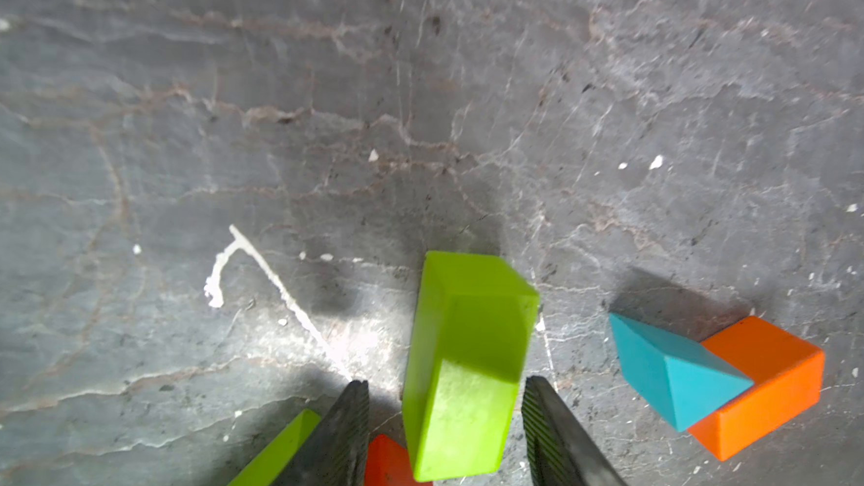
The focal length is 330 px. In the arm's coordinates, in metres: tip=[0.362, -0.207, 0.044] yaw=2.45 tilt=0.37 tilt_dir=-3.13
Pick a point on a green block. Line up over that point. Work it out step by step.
Green block: at (468, 349)
Where the gripper would land: (446, 405)
Gap right in the picture ≈ 0.005 m
Gap up in the picture ≈ 0.017 m
Picture right, in the arm's axes = (cos(yaw), sin(yaw)) = (cos(2.45), sin(2.45)) = (-0.770, 0.638)
Picture up, in the arm's axes = (-sin(yaw), cos(yaw)) = (-0.638, -0.770)
Move = gap right * picture right + gap up * picture up = 0.005 * (-0.770, 0.638) + 0.017 * (-0.638, -0.770) = (-0.015, -0.010) m
Goal = tip + move = (0.362, -0.207) + (-0.015, -0.010) = (0.347, -0.217) m
Distance to move = sqrt((-0.015)^2 + (-0.010)^2) = 0.018 m
Lined up before moving (within 0.02 m)? 0.018 < 0.02, so yes
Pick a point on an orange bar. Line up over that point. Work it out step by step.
Orange bar: at (774, 357)
Where the gripper would land: (446, 405)
Gap right in the picture ≈ 0.150 m
Gap up in the picture ≈ -0.018 m (as if seen from straight overhead; perspective puts the point's pixel above the landing spot)
Picture right, in the arm's axes = (cos(yaw), sin(yaw)) = (cos(2.45), sin(2.45)) = (-0.770, 0.638)
Picture up, in the arm's axes = (-sin(yaw), cos(yaw)) = (-0.638, -0.770)
Move = gap right * picture right + gap up * picture up = 0.150 * (-0.770, 0.638) + (-0.018) * (-0.638, -0.770) = (-0.104, 0.110) m
Goal = tip + move = (0.362, -0.207) + (-0.104, 0.110) = (0.258, -0.097) m
Distance to move = sqrt((-0.104)^2 + 0.110^2) = 0.151 m
Lined up before moving (within 0.02 m)? 0.151 >= 0.02, so no
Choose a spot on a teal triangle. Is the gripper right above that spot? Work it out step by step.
Teal triangle: at (686, 382)
Where the gripper would land: (446, 405)
Gap right in the picture ≈ 0.093 m
Gap up in the picture ≈ -0.014 m (as if seen from straight overhead; perspective puts the point's pixel above the landing spot)
Picture right, in the arm's axes = (cos(yaw), sin(yaw)) = (cos(2.45), sin(2.45)) = (-0.770, 0.638)
Picture up, in the arm's axes = (-sin(yaw), cos(yaw)) = (-0.638, -0.770)
Move = gap right * picture right + gap up * picture up = 0.093 * (-0.770, 0.638) + (-0.014) * (-0.638, -0.770) = (-0.063, 0.070) m
Goal = tip + move = (0.362, -0.207) + (-0.063, 0.070) = (0.299, -0.137) m
Distance to move = sqrt((-0.063)^2 + 0.070^2) = 0.094 m
Lined up (within 0.02 m)? 0.094 >= 0.02, so no
